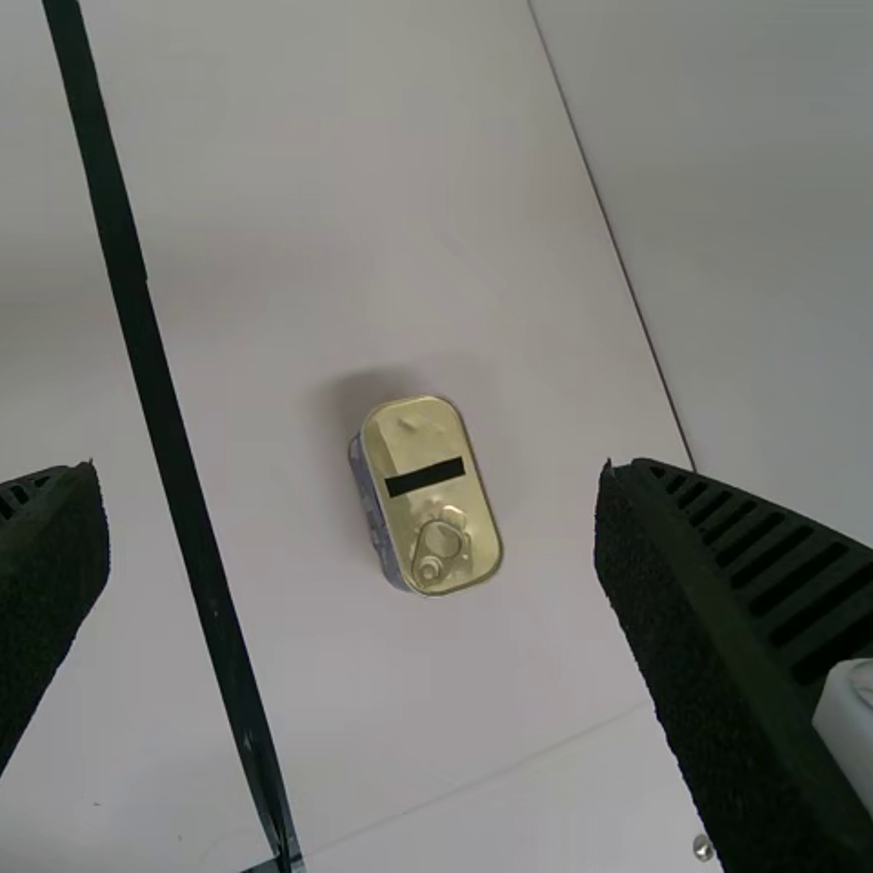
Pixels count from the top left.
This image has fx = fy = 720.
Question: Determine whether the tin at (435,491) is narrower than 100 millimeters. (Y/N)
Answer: Y

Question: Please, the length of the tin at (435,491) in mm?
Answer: 101 millimeters

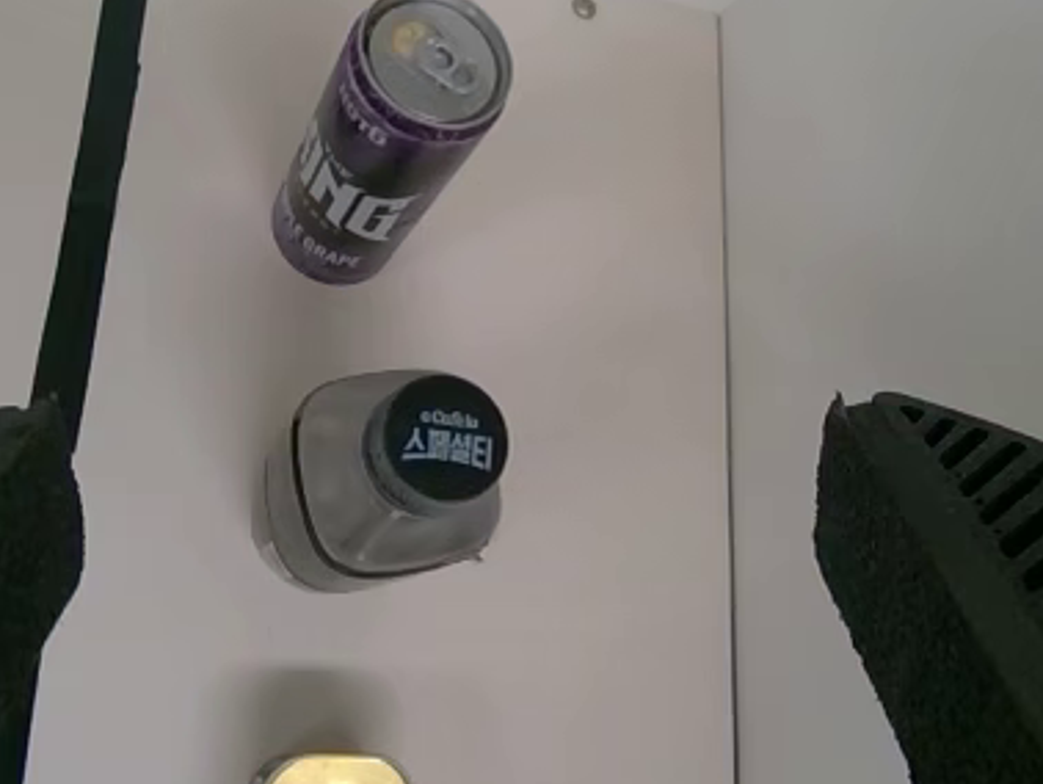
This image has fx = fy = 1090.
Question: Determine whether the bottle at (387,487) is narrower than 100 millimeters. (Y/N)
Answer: Y

